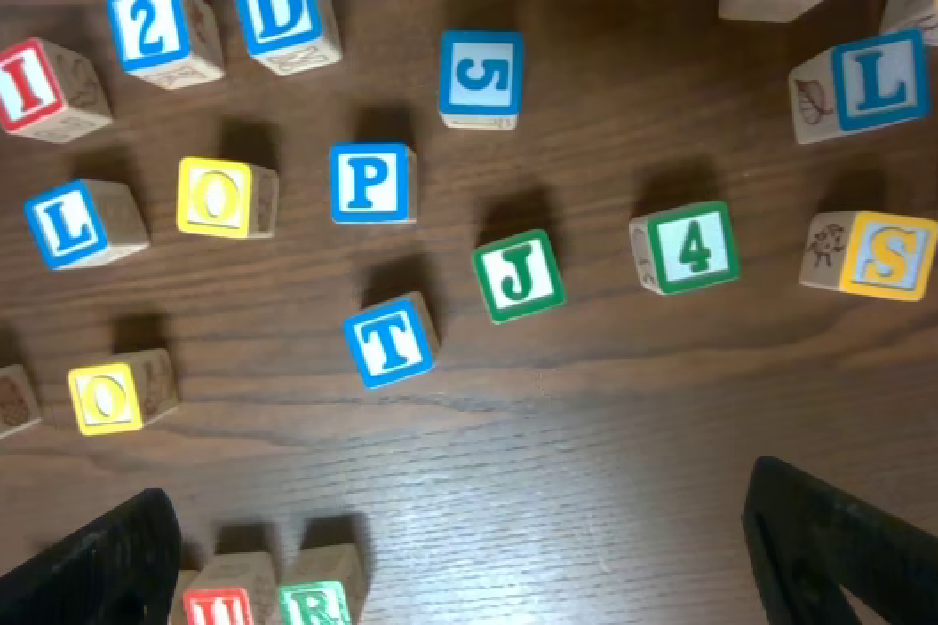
I'm curious how wide the yellow cube near (226,189) is. Use a full sentence. Answer: To grasp the yellow cube near (226,189), the gripper must open about 4.0cm.
For this image, determine the depth of the yellow cube near (226,189). Use a full sentence. Answer: In this image, the depth of the yellow cube near (226,189) is roughly 22.8cm.
Could you work out the distance between the yellow block near (100,382) and the yellow cube near (226,189)? Use a full sentence. Answer: The real-world distance between the yellow block near (100,382) and the yellow cube near (226,189) is approximately 10.1cm.
what is distance of the yellow block near (100,382) to the camera
Use a full sentence. Answer: The distance between the lens and the yellow block near (100,382) is 24.5cm.
